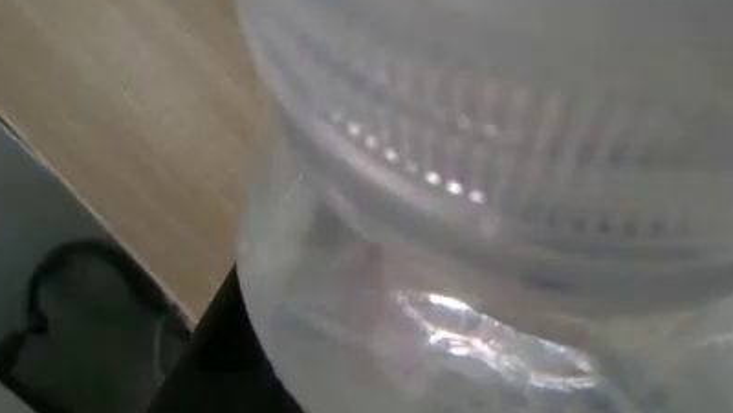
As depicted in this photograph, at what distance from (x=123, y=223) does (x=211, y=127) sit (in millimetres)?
91

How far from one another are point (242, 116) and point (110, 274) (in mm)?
751

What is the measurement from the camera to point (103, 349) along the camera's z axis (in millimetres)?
1037

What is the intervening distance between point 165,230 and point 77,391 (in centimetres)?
74.3

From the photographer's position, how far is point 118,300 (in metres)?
1.072

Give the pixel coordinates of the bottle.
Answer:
(541, 239)

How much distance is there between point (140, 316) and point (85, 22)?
72.8 cm

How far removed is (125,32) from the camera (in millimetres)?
452

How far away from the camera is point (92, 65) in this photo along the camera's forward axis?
43.7cm

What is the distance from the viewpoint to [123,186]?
411 millimetres

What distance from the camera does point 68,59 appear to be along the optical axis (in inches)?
17.10

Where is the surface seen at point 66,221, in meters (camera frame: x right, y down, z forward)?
(-0.526, 0.026, 1.094)

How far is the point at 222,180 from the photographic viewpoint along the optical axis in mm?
429

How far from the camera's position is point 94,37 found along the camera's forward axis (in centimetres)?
44.5

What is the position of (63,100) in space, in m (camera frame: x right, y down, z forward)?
(-0.205, -0.072, 0.423)
